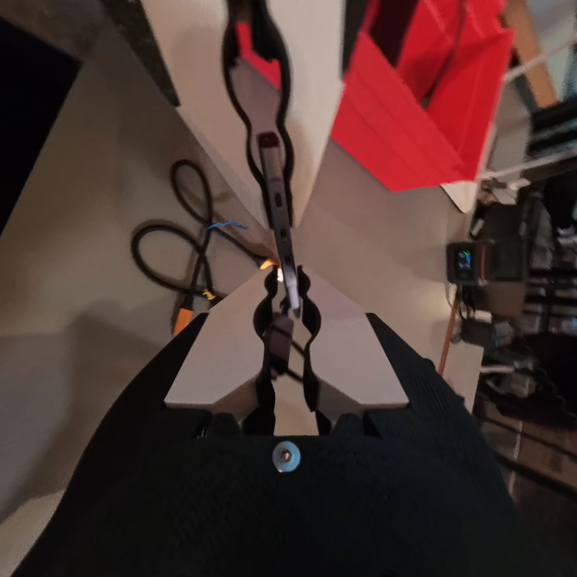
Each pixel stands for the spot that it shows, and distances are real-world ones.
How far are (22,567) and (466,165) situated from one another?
39.6 cm

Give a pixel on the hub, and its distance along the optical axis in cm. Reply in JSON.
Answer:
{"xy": [278, 193], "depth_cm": 11.2}

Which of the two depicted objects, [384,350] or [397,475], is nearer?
[397,475]

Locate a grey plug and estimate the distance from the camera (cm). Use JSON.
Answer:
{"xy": [281, 335], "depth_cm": 15.0}

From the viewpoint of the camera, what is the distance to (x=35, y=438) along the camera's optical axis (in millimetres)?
171

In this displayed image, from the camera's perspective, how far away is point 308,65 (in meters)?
0.09

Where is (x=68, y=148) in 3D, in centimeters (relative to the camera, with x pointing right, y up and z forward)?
(-15.6, 10.0, 17.2)

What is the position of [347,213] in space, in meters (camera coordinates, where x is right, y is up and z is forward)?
(0.076, 0.097, 0.313)

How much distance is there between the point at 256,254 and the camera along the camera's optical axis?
0.25m

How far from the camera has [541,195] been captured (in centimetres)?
191.9

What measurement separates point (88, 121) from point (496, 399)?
2.58 m

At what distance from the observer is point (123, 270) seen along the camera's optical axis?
194 mm

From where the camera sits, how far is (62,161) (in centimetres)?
17.1

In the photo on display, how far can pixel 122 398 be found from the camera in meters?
0.07

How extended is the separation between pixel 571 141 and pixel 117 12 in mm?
2769

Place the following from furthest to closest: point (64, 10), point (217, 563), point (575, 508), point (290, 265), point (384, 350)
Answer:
point (575, 508), point (64, 10), point (290, 265), point (384, 350), point (217, 563)

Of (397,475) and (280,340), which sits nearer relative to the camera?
(397,475)

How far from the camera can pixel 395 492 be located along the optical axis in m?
0.04

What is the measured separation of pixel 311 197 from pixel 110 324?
0.23m

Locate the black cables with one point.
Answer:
(187,193)
